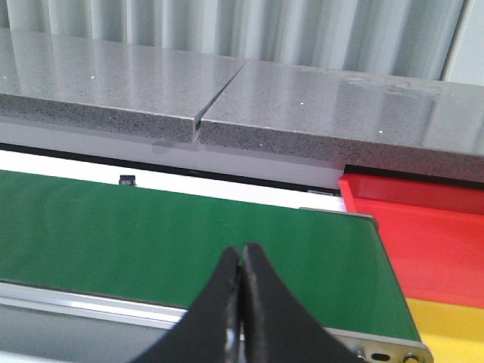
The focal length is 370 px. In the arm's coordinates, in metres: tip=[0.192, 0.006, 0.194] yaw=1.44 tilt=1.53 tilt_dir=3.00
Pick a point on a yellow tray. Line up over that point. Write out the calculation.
Yellow tray: pixel (450, 326)
Where the gripper would land: below the image
Offset right in the image ≈ 0.189 m
Offset up in the image ≈ 0.155 m
Image right, in the arm's axes = (cos(yaw), sin(yaw)) = (cos(1.44), sin(1.44)) = (0.130, 0.991)
Image up, in the arm's axes = (-sin(yaw), cos(yaw)) = (-0.991, 0.130)
Move = offset right * image right + offset up * image up = 0.189 * (0.130, 0.991) + 0.155 * (-0.991, 0.130) = (-0.129, 0.207) m
Goal = tip + move = (0.192, 0.006) + (-0.129, 0.207) = (0.063, 0.213) m
Length of the move = sqrt((-0.129)^2 + 0.207^2) = 0.244 m
Already lined up (within 0.02 m)? 0.244 >= 0.02, so no
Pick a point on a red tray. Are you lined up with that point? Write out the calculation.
Red tray: pixel (423, 242)
Where the gripper would land: below the image
Offset right in the image ≈ 0.231 m
Offset up in the image ≈ 0.298 m
Image right, in the arm's axes = (cos(yaw), sin(yaw)) = (cos(1.44), sin(1.44)) = (0.130, 0.991)
Image up, in the arm's axes = (-sin(yaw), cos(yaw)) = (-0.991, 0.130)
Move = offset right * image right + offset up * image up = 0.231 * (0.130, 0.991) + 0.298 * (-0.991, 0.130) = (-0.265, 0.268) m
Goal = tip + move = (0.192, 0.006) + (-0.265, 0.268) = (-0.073, 0.274) m
Length of the move = sqrt((-0.265)^2 + 0.268^2) = 0.377 m
Lined up (within 0.02 m)? 0.377 >= 0.02, so no
